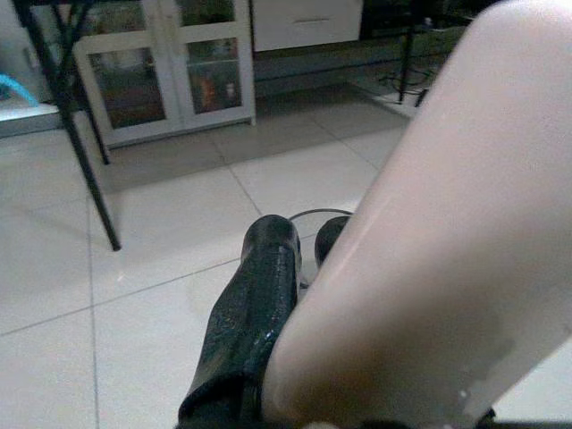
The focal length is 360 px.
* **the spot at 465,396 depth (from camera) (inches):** 2.8
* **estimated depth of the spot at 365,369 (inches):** 2.5
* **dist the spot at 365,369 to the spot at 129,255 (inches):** 41.3
